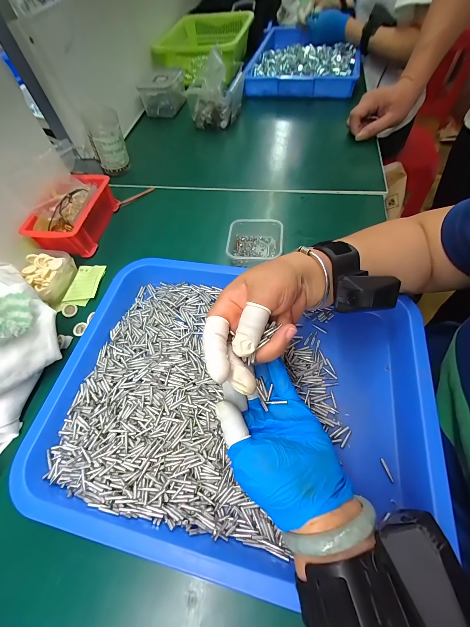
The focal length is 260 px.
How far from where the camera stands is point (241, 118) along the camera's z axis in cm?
64.0

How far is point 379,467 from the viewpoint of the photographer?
24.4 cm

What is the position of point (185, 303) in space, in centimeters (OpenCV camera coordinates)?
(-6.7, -1.3, 35.2)

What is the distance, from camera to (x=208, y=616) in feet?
0.675

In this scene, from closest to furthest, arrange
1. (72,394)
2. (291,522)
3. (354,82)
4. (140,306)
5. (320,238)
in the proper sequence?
(291,522) < (72,394) < (140,306) < (320,238) < (354,82)

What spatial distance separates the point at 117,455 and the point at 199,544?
0.109m

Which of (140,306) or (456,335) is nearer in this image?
(456,335)

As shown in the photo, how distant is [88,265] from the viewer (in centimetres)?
41.5

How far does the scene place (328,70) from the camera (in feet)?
2.260

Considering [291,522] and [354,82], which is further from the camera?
[354,82]

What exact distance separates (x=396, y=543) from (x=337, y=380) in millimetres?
157

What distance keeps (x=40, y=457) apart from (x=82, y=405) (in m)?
0.057

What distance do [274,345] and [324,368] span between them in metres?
0.120

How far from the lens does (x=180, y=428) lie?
0.264 meters

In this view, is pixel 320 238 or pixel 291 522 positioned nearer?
pixel 291 522

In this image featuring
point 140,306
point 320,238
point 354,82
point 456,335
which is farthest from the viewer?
point 354,82

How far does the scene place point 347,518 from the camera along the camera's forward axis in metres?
0.166

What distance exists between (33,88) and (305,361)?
60.5cm

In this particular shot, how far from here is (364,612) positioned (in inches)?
5.45

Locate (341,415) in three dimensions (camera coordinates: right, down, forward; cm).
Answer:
(11.2, 10.8, 27.0)

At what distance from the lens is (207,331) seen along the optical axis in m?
0.195

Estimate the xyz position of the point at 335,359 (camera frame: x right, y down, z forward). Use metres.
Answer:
(0.117, 0.054, 0.300)

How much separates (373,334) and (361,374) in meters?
0.051
